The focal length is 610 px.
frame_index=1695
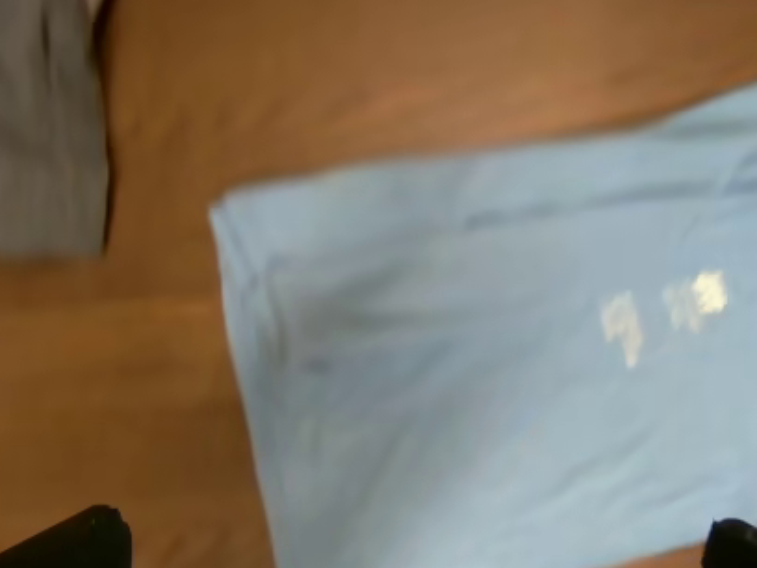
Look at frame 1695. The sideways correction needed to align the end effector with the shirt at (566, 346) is 9.9 centimetres right.
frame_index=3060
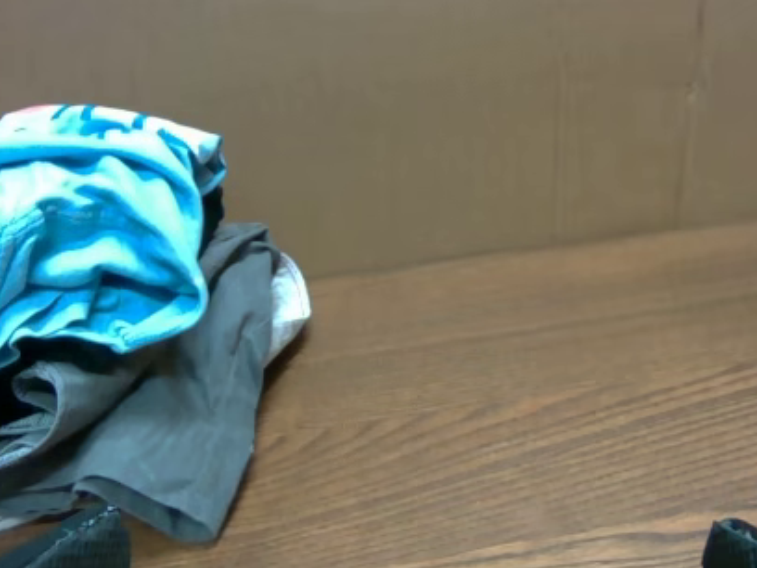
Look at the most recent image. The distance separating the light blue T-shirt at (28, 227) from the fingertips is 25.9 centimetres.
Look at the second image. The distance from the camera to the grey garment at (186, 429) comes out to 32.3 centimetres.
